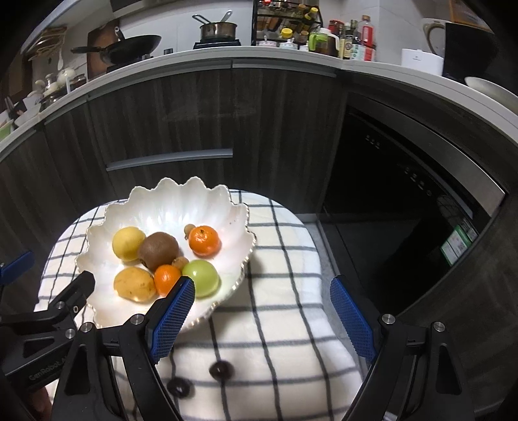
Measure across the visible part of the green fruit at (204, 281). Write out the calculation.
Physical size ≈ 4.9 cm
Endpoints: (192, 260), (212, 294)
Apparent size = √((212 − 192)² + (294 − 260)²) = 39 px
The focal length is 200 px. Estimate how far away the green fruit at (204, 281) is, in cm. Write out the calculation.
Depth = focal length × physical size / apparent size = 200 × 4.9 / 39 = 25.1 cm
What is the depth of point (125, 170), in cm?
69.8
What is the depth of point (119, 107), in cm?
51.1
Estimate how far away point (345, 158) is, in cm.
65.4
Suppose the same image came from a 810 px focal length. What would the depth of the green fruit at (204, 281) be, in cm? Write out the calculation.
Depth = focal length × physical size / apparent size = 810 × 4.9 / 39 = 101.8 cm
